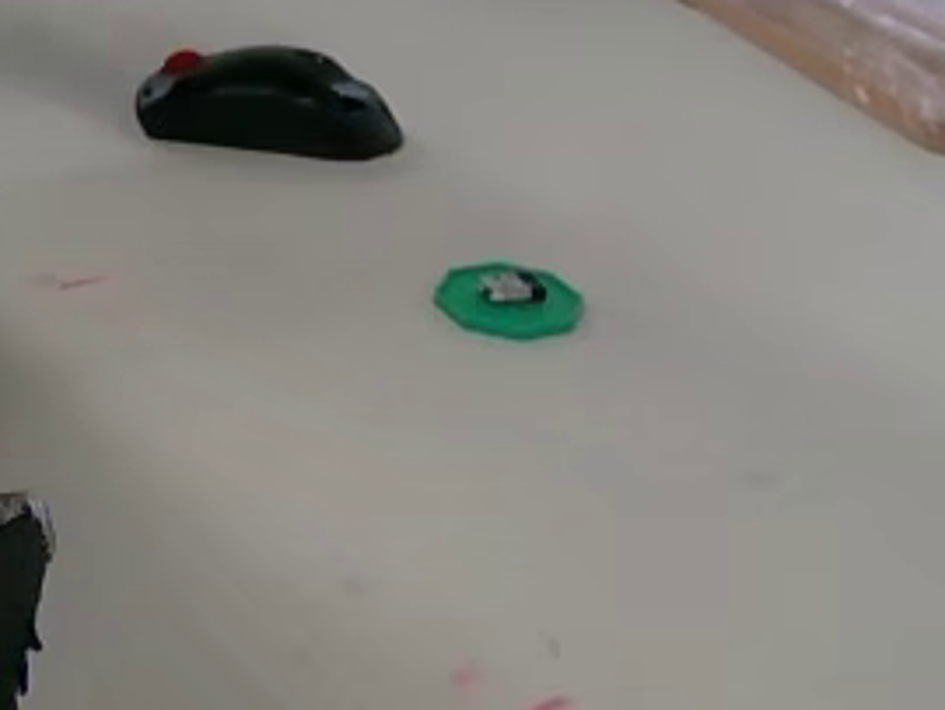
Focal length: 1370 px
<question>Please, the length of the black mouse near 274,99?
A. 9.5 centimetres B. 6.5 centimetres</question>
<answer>A. 9.5 centimetres</answer>
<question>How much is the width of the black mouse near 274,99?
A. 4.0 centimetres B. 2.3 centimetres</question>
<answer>A. 4.0 centimetres</answer>
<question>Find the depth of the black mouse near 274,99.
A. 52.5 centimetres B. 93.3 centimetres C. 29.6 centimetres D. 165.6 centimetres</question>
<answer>A. 52.5 centimetres</answer>
